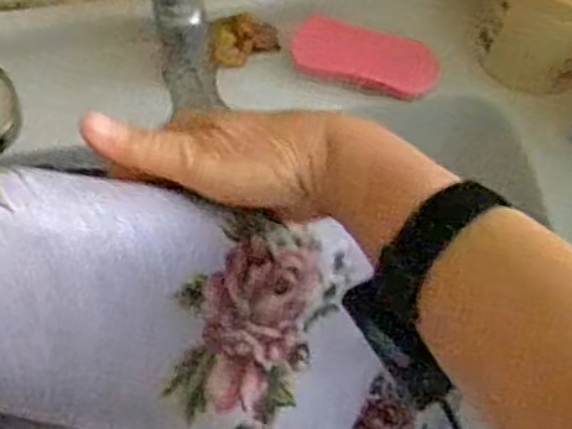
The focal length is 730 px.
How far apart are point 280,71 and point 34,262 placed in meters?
0.437

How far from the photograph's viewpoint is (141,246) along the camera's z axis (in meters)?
0.310

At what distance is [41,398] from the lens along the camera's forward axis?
0.306 metres

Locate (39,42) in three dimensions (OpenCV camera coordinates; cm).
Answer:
(-22.2, -15.4, 65.8)

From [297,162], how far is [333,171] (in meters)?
0.017

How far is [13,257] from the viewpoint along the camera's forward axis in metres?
0.264

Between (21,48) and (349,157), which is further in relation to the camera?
(21,48)

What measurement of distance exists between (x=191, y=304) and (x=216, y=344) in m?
0.039

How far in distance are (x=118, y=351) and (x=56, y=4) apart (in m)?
0.429

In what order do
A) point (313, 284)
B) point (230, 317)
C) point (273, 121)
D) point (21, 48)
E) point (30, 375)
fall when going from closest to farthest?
point (30, 375)
point (273, 121)
point (230, 317)
point (313, 284)
point (21, 48)

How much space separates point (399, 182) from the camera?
1.018 feet

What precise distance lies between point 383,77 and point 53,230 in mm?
442

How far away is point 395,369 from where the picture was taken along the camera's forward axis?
354mm

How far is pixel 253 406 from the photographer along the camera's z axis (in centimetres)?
42.2

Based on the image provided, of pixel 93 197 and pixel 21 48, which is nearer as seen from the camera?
pixel 93 197

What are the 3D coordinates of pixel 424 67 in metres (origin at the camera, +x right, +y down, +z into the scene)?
(0.122, -0.131, 0.647)

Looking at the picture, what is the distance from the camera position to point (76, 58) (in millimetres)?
671

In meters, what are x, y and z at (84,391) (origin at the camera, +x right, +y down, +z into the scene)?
(-0.087, 0.077, 0.318)

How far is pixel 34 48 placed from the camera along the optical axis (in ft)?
2.163

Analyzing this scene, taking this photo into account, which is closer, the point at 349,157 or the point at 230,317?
the point at 349,157

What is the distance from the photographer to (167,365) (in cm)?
35.0

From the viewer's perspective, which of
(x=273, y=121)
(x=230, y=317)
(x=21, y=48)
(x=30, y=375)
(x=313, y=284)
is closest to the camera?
(x=30, y=375)

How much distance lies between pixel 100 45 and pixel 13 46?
76 mm
